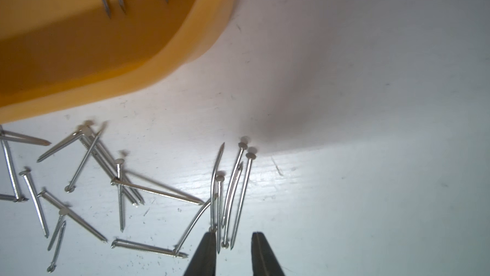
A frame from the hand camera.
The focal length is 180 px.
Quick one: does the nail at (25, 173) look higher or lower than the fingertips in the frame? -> In the frame, the nail at (25, 173) appears higher than the fingertips.
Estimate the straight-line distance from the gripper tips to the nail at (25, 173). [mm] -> The gap is 197 mm.
